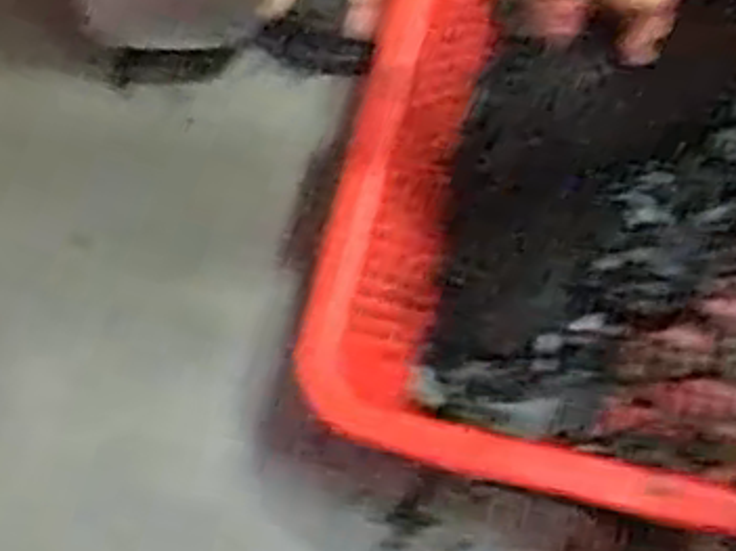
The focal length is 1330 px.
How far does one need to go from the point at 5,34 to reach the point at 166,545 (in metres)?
0.427

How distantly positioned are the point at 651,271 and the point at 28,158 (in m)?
0.490

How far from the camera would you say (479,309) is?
967 mm

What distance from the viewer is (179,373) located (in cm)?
100.0

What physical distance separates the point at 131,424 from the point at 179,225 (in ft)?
0.528

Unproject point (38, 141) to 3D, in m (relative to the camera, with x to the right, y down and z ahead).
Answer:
(-0.265, -0.108, 1.051)

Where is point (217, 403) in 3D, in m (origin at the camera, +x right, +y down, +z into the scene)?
(-0.113, 0.096, 0.988)

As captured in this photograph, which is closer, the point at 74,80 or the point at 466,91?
the point at 466,91

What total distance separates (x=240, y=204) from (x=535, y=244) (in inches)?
9.18

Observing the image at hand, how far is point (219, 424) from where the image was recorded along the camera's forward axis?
98.2cm

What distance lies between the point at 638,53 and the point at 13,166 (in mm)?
523

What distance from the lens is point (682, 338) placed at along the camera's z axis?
37.27 inches

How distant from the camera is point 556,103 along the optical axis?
99.6 cm

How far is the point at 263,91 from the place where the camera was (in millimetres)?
1050

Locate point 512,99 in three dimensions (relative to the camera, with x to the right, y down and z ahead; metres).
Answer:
(0.107, -0.131, 1.000)

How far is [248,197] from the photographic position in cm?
103.7

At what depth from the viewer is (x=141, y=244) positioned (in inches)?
40.78

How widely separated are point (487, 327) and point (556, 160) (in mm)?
136

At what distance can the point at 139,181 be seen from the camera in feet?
3.430

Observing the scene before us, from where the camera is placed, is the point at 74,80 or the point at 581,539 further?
the point at 74,80
